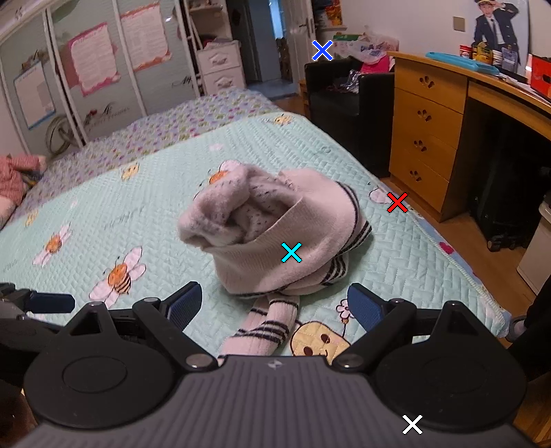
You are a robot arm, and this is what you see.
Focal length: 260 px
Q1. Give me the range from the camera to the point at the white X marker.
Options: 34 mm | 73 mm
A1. 34 mm

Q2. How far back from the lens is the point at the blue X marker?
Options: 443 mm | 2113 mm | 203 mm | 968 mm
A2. 2113 mm

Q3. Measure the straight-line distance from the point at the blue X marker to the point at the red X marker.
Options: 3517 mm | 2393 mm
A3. 2393 mm

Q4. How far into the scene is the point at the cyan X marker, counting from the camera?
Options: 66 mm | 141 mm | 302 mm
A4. 302 mm

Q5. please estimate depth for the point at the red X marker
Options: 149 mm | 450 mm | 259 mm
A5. 450 mm

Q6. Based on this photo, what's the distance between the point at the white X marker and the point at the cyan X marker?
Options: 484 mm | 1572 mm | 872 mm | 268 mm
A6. 268 mm

